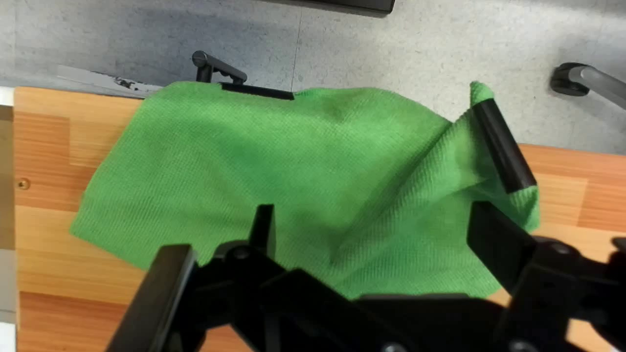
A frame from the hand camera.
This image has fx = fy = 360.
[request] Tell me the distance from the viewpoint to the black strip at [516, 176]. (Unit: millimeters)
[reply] 196 millimeters
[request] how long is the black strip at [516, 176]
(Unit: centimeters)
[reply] 5.3 centimeters
